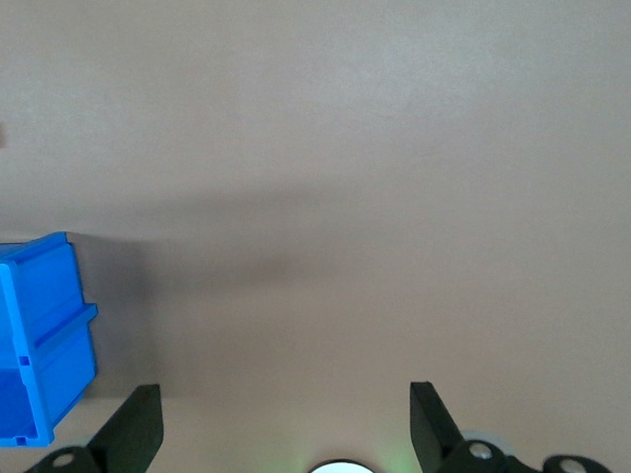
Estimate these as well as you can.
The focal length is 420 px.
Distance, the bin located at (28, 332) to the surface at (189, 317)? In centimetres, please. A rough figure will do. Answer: about 21 centimeters
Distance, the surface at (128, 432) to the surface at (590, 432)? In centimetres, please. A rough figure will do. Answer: about 78 centimeters
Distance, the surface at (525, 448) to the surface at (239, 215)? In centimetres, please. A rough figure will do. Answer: about 59 centimeters
